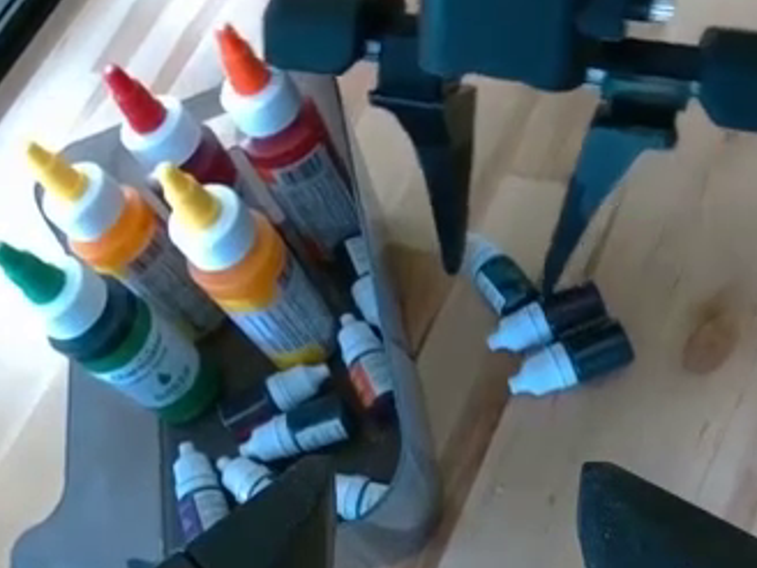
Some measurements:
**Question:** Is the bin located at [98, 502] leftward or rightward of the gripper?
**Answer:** Left.

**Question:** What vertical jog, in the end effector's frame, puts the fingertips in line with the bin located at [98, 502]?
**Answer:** Down by 11.5 cm.

